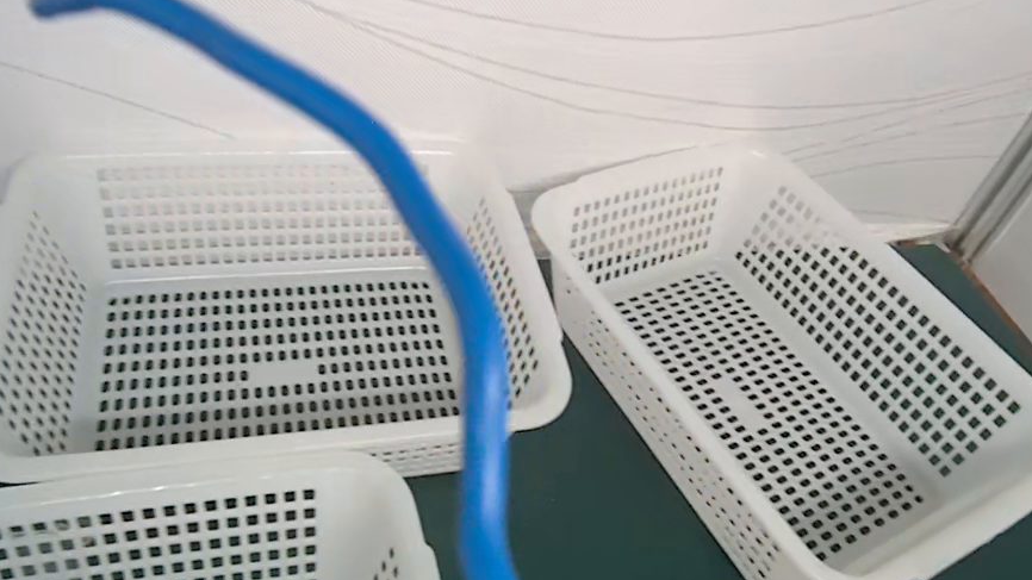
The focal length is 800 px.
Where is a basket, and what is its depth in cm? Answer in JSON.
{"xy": [856, 438], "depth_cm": 64.1}
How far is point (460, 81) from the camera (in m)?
0.611
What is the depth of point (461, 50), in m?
0.592
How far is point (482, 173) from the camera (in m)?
0.632
